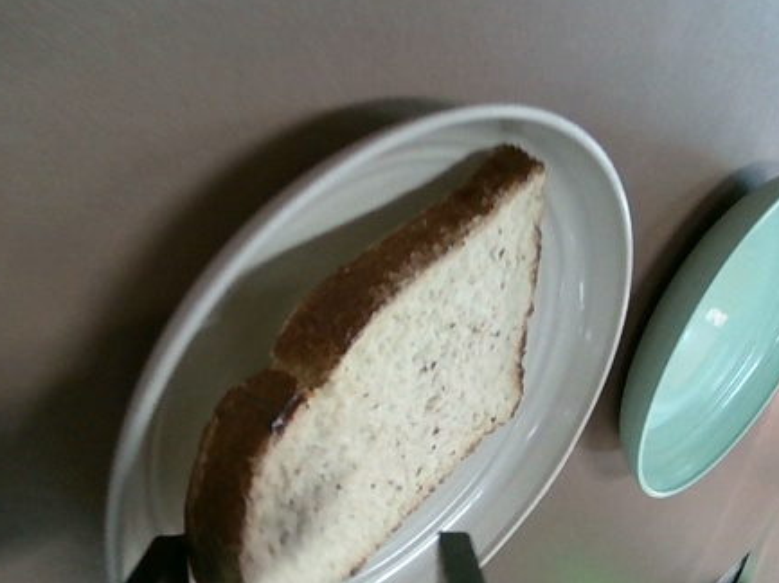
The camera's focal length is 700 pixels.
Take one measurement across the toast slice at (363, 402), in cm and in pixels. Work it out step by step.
Actual size: about 13.6 cm
Edge pixels: (195, 575), (540, 221)
Apparent size = sqrt((540 - 195)^2 + (575 - 221)^2) = 494 px
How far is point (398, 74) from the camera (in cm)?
18.4
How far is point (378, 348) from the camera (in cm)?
16.4
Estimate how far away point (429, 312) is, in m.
0.18
